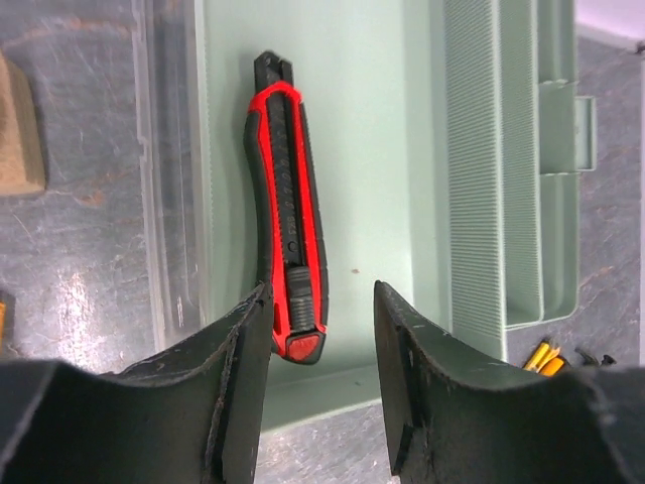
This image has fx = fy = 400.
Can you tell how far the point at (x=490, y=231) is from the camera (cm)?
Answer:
23.2 centimetres
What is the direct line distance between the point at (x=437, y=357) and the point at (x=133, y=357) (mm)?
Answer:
352 millimetres
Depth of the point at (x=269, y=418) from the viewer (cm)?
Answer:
18.4 centimetres
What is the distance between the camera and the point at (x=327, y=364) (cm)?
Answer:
22.9 centimetres
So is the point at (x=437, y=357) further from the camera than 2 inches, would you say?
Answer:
yes
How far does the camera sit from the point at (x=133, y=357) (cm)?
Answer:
35.8 centimetres
